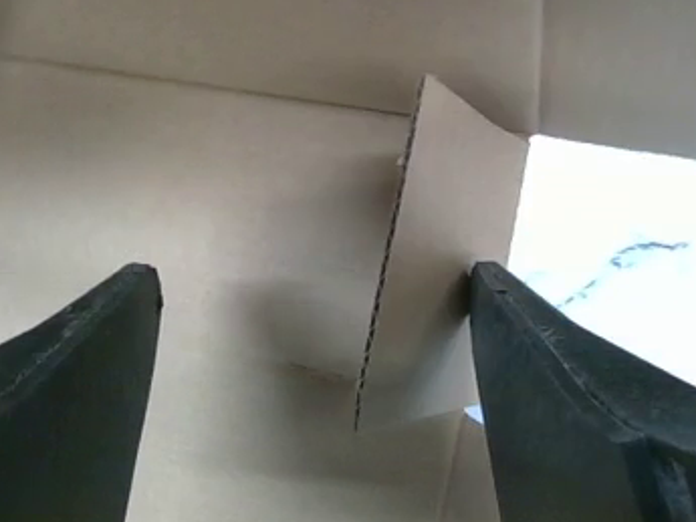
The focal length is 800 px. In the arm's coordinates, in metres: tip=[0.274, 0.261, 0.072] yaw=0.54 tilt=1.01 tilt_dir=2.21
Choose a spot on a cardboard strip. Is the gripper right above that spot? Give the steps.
Cardboard strip: at (462, 164)
Going straight down, the gripper lands at: (355, 284)
Gap right in the image ≈ 0.028 m
Gap up in the image ≈ 0.027 m
Image right, in the arm's axes = (cos(yaw), sin(yaw)) = (cos(0.54), sin(0.54)) = (0.858, 0.514)
Image up, in the arm's axes = (-sin(yaw), cos(yaw)) = (-0.514, 0.858)
Move = gap right × image right + gap up × image up = 0.028 × (0.858, 0.514) + 0.027 × (-0.514, 0.858) = (0.010, 0.038) m
New position = tip + move = (0.274, 0.261) + (0.010, 0.038) = (0.284, 0.299) m
Length of the move = √(0.010² + 0.038²) = 0.039 m
Lined up (within 0.02 m)? 0.039 ≥ 0.02, so no
